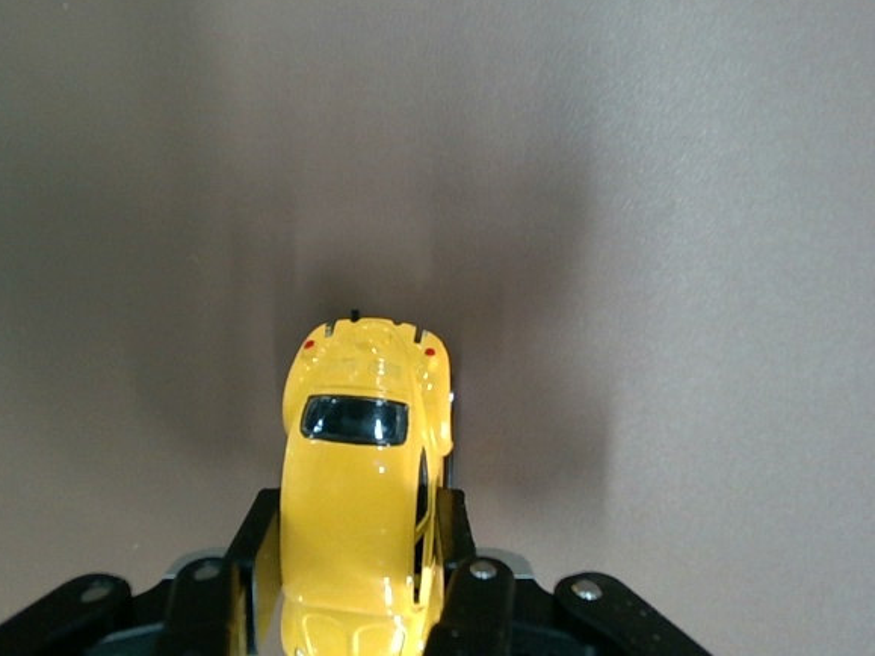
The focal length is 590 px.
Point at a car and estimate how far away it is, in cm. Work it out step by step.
Location: (369, 380)
Edge pixels: (282, 483), (438, 487)
Size in the image = √((438 - 282)² + (487 - 483)²) = 156 px
Physical size ≈ 3.8 cm
Depth = focal length · physical size / size in the image = 590 · 3.8 / 156 = 14.4 cm
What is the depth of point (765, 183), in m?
0.140
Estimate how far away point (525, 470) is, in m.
0.165
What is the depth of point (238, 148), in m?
0.165
